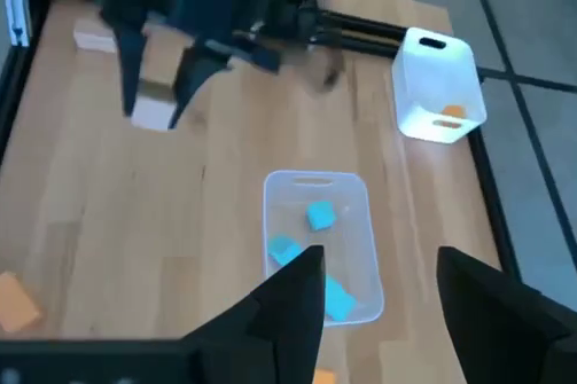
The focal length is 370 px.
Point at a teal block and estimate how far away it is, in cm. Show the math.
Pixel: (320, 211)
Edge pixels: (317, 202), (325, 229)
Size in pixels = sqrt((325 - 317)^2 + (229 - 202)^2) = 28 px
Real size: about 3.9 cm
Depth = focal length * real size / size in pixels = 370 * 3.9 / 28 = 51.5 cm
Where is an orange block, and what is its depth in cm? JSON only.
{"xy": [6, 298], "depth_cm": 38.6}
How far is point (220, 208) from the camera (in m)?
0.515
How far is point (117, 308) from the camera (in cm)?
42.8
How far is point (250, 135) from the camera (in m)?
0.575
